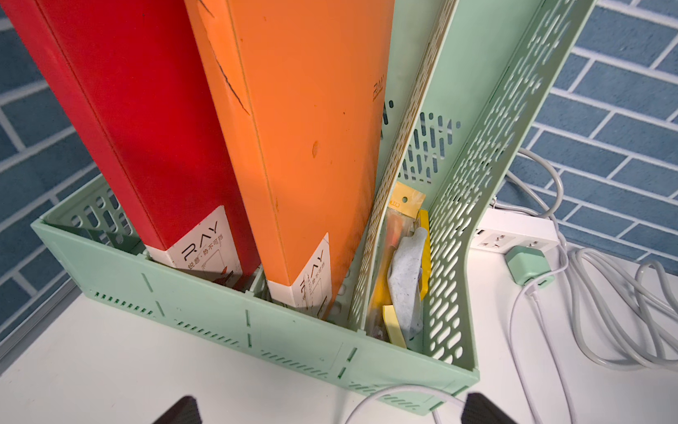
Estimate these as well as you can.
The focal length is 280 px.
From where the picture was taken, the point at (45,192) is about 0.262 m away.
The vector from the file rack at (286,340) to the red folder at (137,105) has a length of 0.166 m.
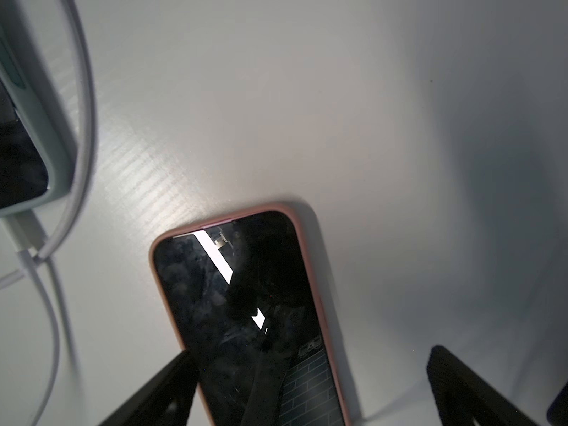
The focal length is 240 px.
From where the picture was taken, the point at (250,306) is about 0.122 m away.
The vector from the point at (206,353) to the table at (331,110) has a length of 0.131 m.
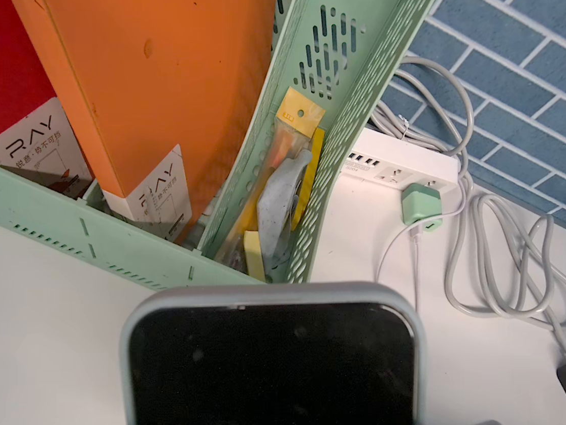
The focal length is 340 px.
From where the picture was taken, the point at (199,2) is about 0.227 m away.
The vector from the point at (413,167) to the point at (420,212) has a length of 0.050 m.
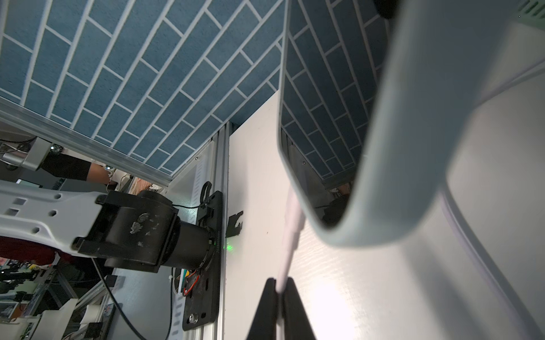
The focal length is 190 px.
From where the picture was taken, the point at (169,183) is about 0.599 m away.
The vector from the point at (160,231) to the point at (66,141) has a length of 0.429 m.
